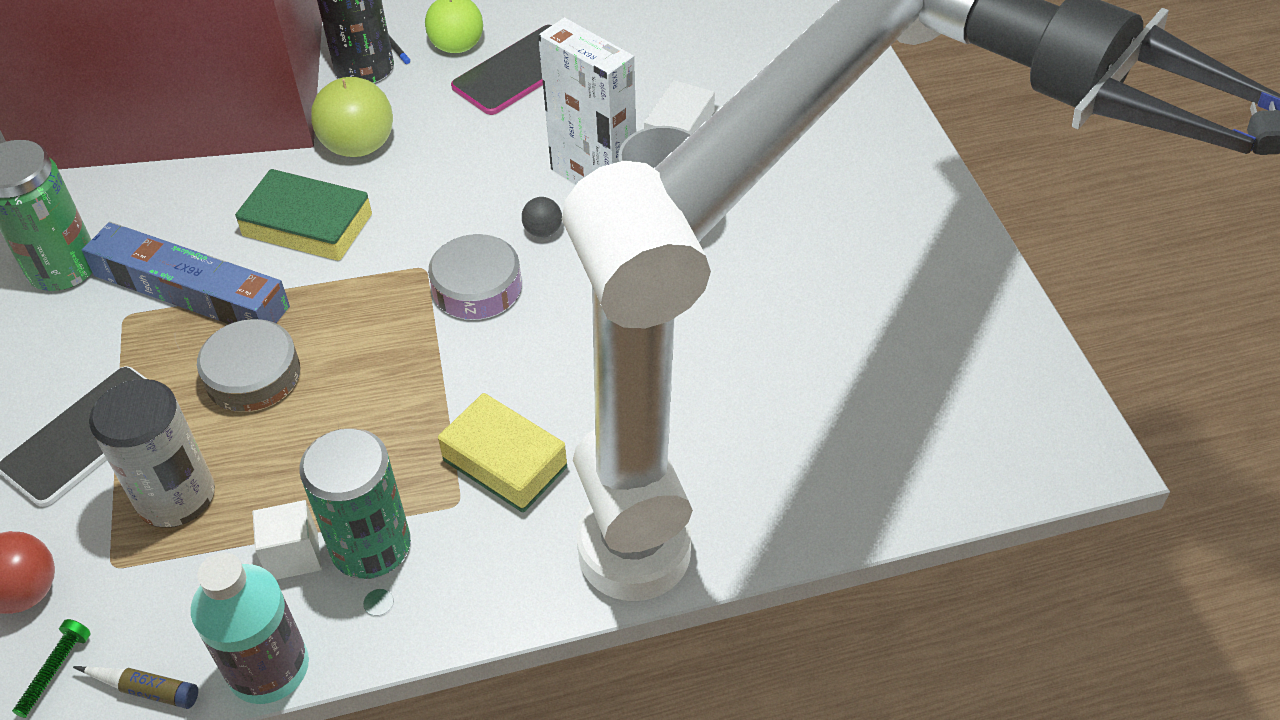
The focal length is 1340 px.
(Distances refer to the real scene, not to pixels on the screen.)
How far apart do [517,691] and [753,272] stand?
820mm

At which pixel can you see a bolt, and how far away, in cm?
[52,664], 101.5 cm

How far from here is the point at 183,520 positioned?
1101 millimetres

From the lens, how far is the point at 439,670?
3.353ft

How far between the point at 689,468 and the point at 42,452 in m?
0.555

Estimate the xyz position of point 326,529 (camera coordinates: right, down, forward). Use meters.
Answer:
(-0.239, 0.129, 1.022)

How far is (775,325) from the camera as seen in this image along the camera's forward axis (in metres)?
1.236

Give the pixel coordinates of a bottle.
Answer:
(248,629)

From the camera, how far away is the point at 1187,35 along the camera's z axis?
2717 mm

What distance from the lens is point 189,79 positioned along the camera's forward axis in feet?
4.333

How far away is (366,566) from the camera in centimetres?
105.4

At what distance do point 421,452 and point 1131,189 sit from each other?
5.656 ft

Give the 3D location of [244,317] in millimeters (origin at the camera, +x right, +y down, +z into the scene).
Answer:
(-362, -39, 1226)

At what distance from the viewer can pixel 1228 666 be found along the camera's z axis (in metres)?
1.838

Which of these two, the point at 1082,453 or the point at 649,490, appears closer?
the point at 649,490

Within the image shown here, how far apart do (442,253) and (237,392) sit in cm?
22.8

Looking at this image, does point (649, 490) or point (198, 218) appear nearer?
point (649, 490)

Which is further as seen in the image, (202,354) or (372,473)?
(202,354)

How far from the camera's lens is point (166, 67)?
1.307 m
